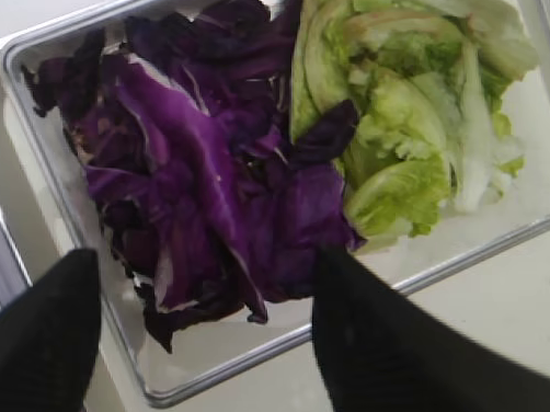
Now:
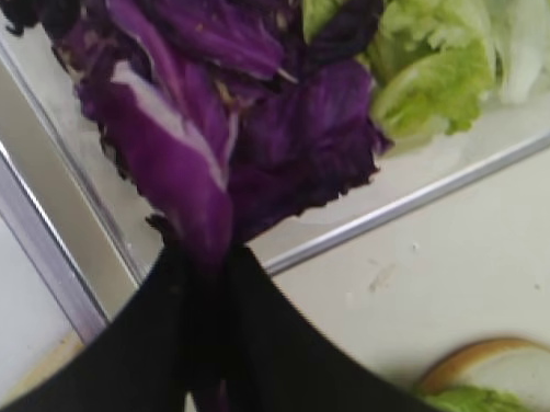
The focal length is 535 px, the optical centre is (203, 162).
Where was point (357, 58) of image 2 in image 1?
[334, 162]
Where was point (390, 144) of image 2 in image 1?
[363, 240]
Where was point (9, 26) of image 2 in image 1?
[35, 107]
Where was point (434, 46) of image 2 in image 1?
[400, 156]
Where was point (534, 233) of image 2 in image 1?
[488, 335]
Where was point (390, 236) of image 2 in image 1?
hidden
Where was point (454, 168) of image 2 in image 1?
[416, 267]
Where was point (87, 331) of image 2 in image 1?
out of view
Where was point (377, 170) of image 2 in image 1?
hidden
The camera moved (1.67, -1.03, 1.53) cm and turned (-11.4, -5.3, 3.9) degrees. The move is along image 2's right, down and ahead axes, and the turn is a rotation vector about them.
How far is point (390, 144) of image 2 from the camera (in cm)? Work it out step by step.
In image 1: (363, 240)
Lens distortion: small
Without the rotation = (363, 240) rotated by (11.4, 5.3, -3.9) degrees = (419, 121)
Shift in x = 419 - 390 = 29 px
Pixels from centre = 419 - 203 = 216 px
Depth = (focal length * move right - pixels from centre * move ahead) / shift = (535 * 1.67 - 216 * 1.53) / 29 = (893.45 - 330.48) / 29 = 562.97 / 29 = 19.4 cm
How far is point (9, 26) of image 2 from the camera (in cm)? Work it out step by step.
In image 1: (35, 107)
Lens distortion: small
Without the rotation = (35, 107) rotated by (11.4, 5.3, -3.9) degrees = (76, 9)
Shift in x = 76 - 9 = 67 px
Pixels from centre = 76 - 203 = -127 px
Depth = (focal length * move right - pixels from centre * move ahead) / shift = (535 * 1.67 - (-127) * 1.53) / 67 = (893.45 - (-194.31)) / 67 = 1087.76 / 67 = 16.2 cm
